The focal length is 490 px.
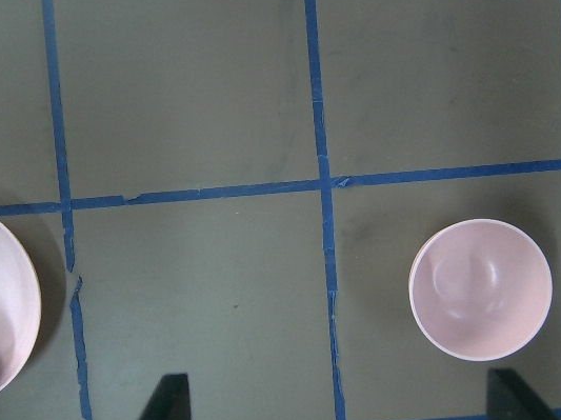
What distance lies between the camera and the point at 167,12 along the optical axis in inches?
17.61

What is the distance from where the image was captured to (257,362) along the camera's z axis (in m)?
0.467

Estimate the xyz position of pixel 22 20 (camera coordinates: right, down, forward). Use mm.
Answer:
(-235, -173, 452)

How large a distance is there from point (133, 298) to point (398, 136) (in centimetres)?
29.1

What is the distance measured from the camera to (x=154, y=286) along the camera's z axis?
1.523 ft

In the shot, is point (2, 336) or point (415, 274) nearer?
point (415, 274)

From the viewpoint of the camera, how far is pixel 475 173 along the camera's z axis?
449mm

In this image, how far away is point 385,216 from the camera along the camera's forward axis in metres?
0.455

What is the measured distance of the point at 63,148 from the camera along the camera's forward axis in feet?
1.505

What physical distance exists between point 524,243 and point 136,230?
1.132 ft

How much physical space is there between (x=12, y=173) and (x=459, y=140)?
1.365 feet

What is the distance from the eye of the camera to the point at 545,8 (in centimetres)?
43.5

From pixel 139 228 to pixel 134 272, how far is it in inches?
1.62

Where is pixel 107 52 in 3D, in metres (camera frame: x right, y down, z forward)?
(-0.158, -0.145, 0.452)

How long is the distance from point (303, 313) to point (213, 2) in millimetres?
298

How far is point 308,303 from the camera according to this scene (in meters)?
0.462

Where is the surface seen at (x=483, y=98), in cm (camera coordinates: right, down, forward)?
(18.7, -10.3, 44.3)

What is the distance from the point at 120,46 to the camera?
0.451 m

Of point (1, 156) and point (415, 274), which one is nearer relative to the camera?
point (415, 274)

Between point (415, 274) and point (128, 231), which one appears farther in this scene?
point (128, 231)

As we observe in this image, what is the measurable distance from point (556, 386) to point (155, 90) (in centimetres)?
47.3
